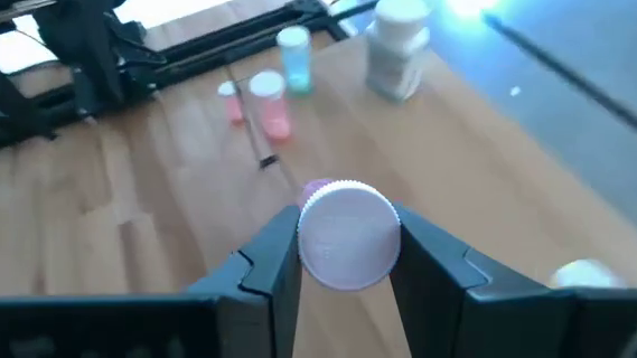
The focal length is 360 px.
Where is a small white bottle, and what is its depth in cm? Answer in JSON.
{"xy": [397, 33], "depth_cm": 28.6}
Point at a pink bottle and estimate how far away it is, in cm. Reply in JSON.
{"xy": [226, 91], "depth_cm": 49.6}
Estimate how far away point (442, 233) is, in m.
0.084
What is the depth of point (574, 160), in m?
1.402
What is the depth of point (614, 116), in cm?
152.0
